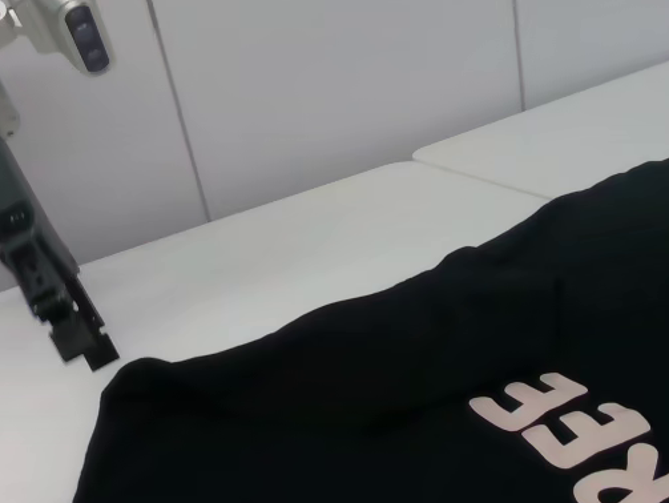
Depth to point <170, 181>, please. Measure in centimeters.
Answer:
The camera is 84.3 cm from point <170, 181>.
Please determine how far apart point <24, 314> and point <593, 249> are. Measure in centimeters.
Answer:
45.5 cm
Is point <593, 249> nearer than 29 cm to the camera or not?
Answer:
no
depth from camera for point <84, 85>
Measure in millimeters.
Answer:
It's 787 mm away.
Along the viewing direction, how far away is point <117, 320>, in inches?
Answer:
About 24.5 in.
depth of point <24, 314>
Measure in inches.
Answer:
I'd say 26.5 in.
